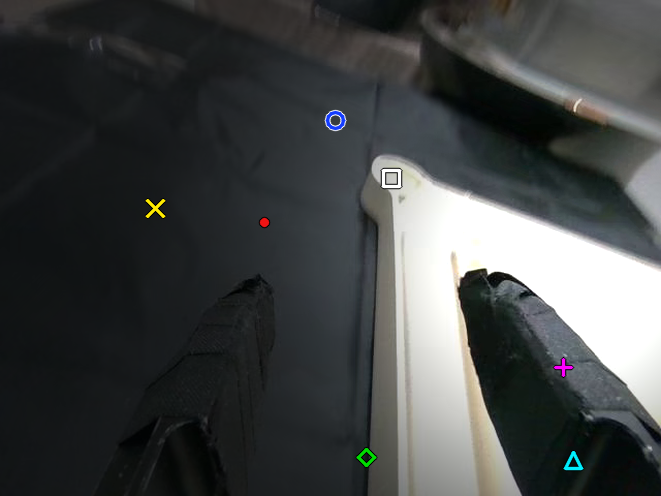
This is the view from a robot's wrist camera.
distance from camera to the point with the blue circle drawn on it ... 51 centimetres
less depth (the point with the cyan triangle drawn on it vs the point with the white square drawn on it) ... The point with the cyan triangle drawn on it
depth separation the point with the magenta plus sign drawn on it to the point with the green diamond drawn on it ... 16 centimetres
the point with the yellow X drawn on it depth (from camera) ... 31 centimetres
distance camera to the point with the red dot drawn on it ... 33 centimetres
